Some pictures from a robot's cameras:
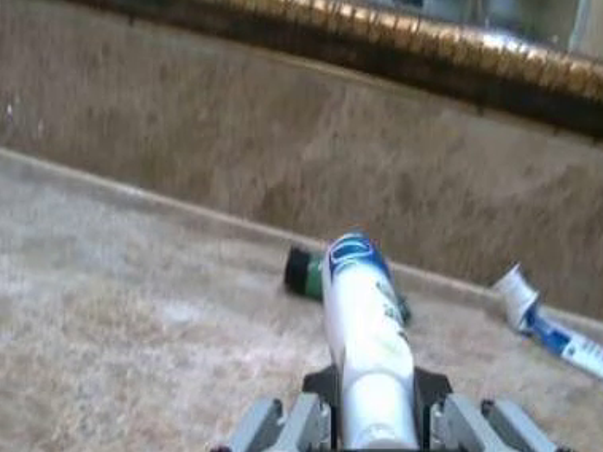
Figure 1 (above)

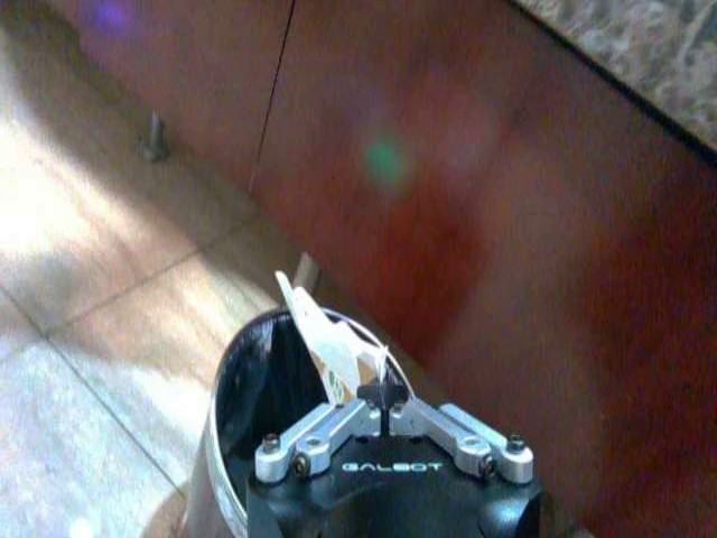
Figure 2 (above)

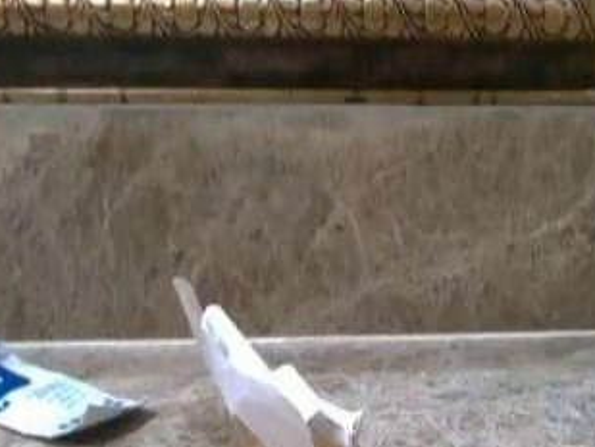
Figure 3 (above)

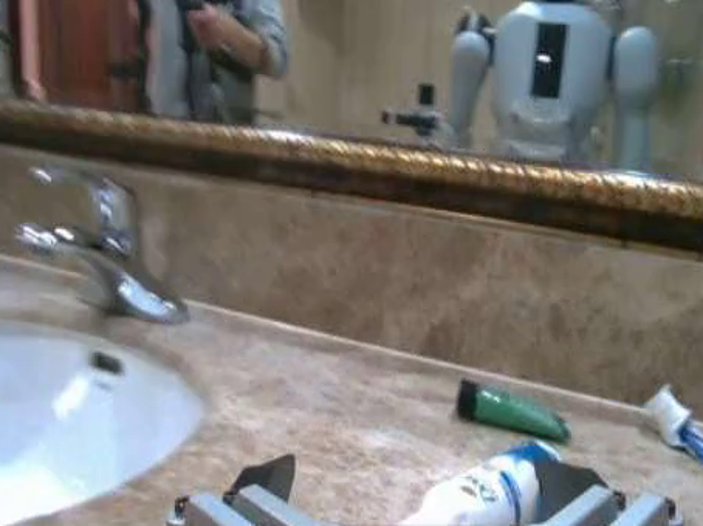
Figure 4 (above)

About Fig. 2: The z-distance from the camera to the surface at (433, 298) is 22 inches.
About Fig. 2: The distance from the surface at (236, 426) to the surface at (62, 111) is 32 inches.
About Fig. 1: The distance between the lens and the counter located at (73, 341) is 12 inches.
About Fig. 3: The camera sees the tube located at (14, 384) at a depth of 14 inches.
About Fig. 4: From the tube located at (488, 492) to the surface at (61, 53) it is 99 inches.
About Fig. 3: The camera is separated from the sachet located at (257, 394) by 11 inches.
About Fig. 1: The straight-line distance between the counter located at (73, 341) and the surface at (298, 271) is 6 inches.
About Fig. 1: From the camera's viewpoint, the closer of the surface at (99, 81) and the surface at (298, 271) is the surface at (298, 271).
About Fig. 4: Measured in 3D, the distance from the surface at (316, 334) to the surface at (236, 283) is 5 inches.
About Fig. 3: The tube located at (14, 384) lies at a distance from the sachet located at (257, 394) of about 7 inches.
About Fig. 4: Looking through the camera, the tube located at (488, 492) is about 11 inches away.
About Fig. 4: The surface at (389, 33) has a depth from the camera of 115 inches.
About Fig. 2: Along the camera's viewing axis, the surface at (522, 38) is 16 inches out.
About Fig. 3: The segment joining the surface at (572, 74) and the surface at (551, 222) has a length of 3 inches.
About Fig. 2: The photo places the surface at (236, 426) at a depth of 17 inches.
